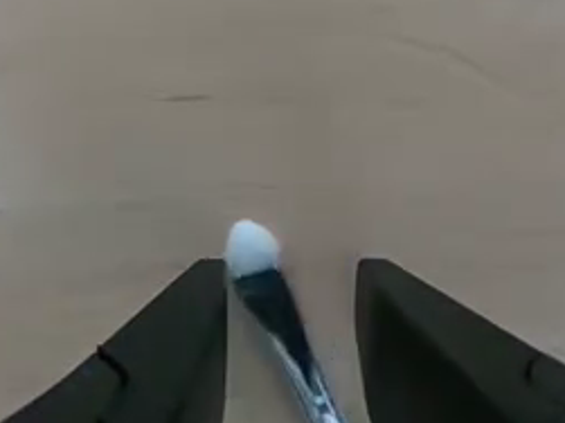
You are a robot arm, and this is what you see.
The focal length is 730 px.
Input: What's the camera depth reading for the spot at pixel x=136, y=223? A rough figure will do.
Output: 12 centimeters.
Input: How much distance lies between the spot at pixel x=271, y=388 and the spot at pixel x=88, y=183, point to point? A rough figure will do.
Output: 4 centimeters.
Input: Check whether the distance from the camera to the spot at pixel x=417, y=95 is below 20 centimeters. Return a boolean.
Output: True
